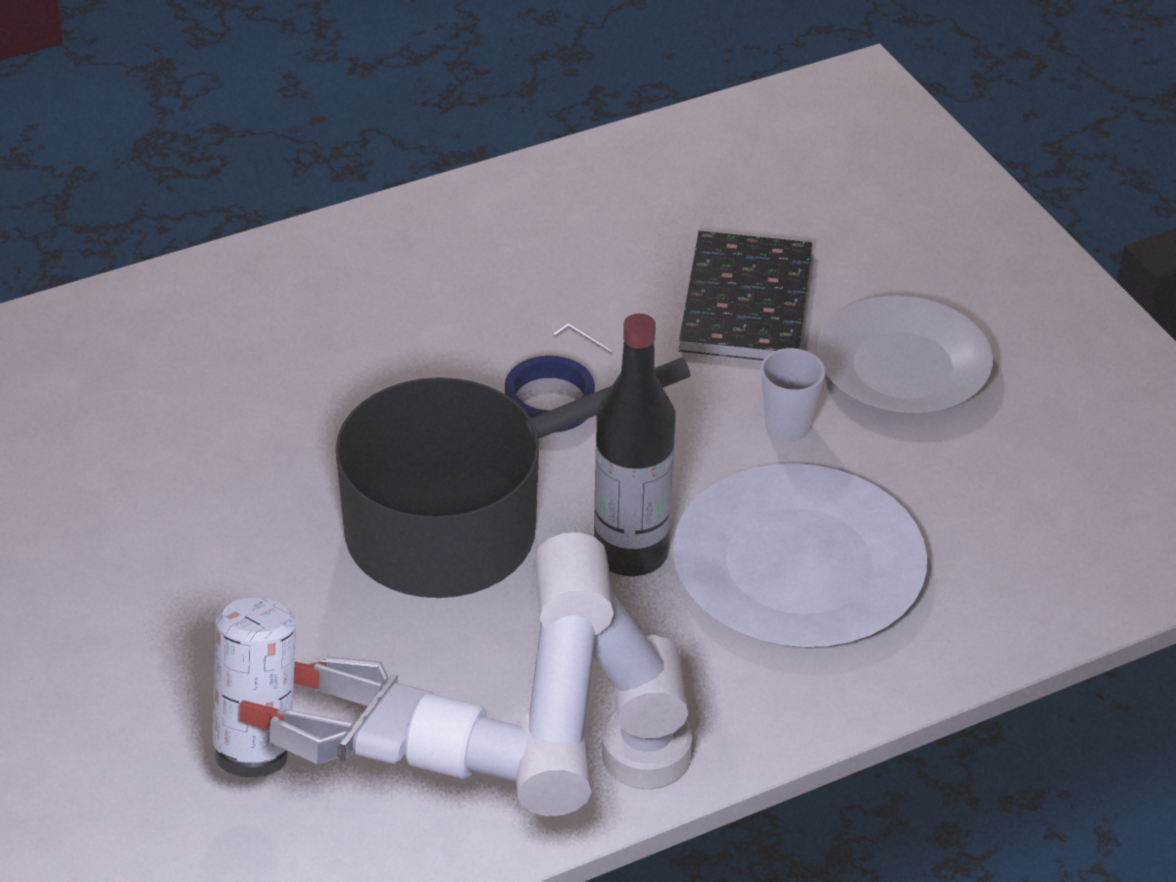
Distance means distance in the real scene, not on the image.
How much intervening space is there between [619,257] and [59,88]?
157.8cm

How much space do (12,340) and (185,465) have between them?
28.4cm

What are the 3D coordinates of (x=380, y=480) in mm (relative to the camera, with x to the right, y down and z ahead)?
(-213, 41, 2712)

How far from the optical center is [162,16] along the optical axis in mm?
4387

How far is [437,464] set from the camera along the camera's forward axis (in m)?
2.731

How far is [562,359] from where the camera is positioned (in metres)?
2.821

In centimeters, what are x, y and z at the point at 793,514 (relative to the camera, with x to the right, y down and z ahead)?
(20.9, 7.4, 268.6)

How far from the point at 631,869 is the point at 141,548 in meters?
0.808

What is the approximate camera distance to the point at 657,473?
253.5 cm

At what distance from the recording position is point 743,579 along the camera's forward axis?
2619mm

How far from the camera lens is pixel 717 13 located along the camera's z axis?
4.418 m

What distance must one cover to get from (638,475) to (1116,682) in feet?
3.530

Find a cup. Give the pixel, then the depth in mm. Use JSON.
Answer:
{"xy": [790, 392], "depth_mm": 2707}

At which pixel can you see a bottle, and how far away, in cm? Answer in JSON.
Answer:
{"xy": [635, 459], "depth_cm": 251.2}

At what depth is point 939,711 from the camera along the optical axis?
8.214 feet

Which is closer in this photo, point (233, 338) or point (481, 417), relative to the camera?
point (481, 417)

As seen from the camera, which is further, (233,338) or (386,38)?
(386,38)

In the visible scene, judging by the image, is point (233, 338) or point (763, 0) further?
point (763, 0)

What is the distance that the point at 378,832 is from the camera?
2.390 m
